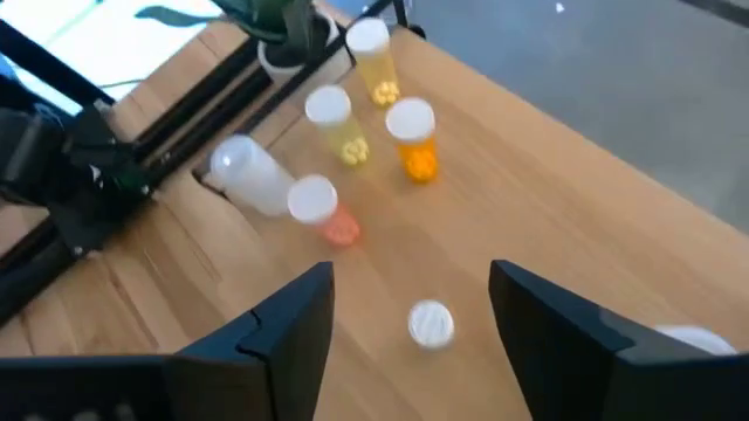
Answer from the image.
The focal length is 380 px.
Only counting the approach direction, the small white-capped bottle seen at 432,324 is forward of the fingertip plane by 3.8 cm.
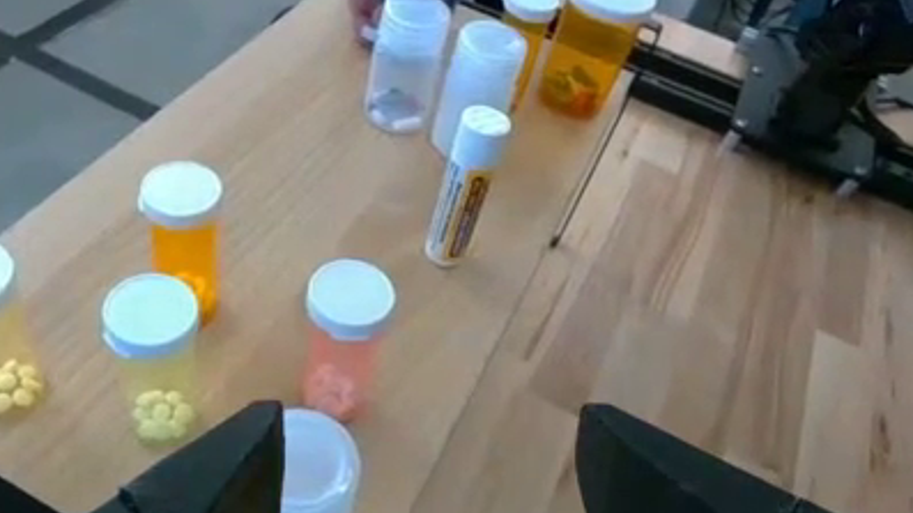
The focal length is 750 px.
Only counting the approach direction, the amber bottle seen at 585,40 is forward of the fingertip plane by 31.2 cm.
